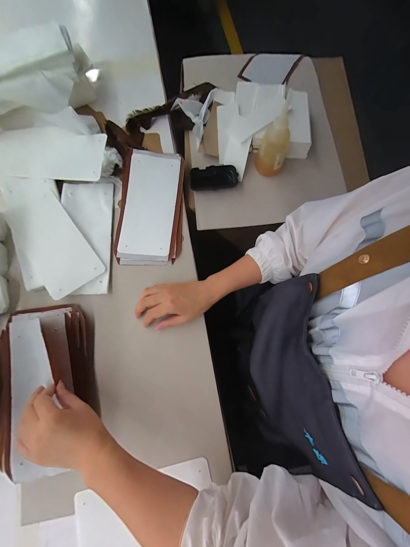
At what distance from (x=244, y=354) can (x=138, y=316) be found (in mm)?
262

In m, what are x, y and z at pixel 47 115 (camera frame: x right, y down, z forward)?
(-0.364, -0.365, 0.494)

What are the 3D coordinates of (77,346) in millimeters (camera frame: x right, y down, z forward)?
(-240, 139, 404)

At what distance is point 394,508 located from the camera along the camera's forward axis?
7.04 inches

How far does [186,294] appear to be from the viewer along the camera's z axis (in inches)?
15.59

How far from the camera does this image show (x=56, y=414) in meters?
0.297

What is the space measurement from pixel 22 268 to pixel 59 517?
447mm

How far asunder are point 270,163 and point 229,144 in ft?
0.357

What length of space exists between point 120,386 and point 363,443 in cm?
37.3

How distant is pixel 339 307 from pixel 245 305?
0.336m

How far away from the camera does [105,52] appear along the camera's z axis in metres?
1.178

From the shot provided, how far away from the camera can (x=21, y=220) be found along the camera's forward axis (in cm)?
45.1

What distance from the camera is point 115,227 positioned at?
468mm

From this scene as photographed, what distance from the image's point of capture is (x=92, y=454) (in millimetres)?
286

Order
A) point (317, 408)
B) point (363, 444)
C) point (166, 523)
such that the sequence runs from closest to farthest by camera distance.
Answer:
1. point (363, 444)
2. point (317, 408)
3. point (166, 523)

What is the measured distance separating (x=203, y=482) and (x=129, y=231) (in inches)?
19.09

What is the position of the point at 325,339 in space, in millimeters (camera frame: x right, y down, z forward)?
(141, 77, 251)

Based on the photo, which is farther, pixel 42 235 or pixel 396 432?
pixel 42 235

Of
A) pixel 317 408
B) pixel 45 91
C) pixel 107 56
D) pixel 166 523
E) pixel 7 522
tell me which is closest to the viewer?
pixel 317 408

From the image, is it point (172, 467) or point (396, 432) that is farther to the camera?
point (172, 467)

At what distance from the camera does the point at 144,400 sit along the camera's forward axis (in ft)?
1.313

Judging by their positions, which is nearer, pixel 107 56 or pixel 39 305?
pixel 39 305

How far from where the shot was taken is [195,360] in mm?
417
